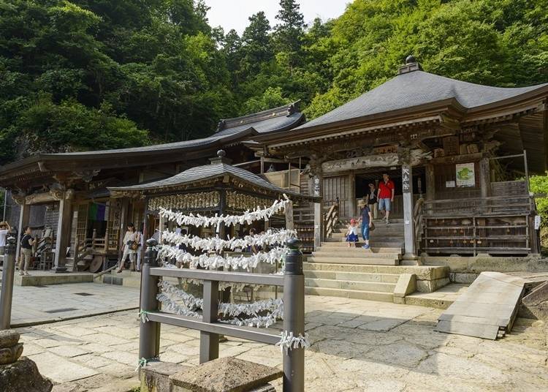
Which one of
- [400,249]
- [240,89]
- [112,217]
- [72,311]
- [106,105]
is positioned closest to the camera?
[72,311]

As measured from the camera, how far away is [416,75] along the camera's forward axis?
1388cm

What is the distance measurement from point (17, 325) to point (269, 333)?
16.3ft

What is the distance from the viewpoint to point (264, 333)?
2602 mm

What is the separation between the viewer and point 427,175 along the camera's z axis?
11719 mm

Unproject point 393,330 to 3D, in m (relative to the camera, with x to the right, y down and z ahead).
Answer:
(1.74, 1.97, 5.06)

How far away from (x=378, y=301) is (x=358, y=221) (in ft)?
13.2

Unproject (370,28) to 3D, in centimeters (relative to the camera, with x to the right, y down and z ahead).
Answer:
(871, -1508, 3116)

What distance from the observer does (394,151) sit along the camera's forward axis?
10.8 meters

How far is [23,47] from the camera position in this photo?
70.8 feet

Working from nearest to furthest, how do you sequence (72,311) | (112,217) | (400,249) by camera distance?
(72,311), (400,249), (112,217)

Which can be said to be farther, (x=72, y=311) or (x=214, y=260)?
(x=72, y=311)

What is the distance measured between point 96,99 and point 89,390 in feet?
84.9

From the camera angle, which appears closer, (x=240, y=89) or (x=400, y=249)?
(x=400, y=249)

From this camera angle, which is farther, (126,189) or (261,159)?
(261,159)

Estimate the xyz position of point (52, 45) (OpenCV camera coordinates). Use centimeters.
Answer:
(-1460, -989, 2281)

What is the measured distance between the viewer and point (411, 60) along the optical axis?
48.9 ft

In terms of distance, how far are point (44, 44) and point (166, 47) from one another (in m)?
8.66

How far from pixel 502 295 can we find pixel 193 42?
3509 centimetres

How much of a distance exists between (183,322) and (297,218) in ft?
34.9

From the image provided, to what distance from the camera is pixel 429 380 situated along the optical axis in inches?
128

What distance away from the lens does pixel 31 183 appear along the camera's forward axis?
13.6 metres

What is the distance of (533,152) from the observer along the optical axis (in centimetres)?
1244
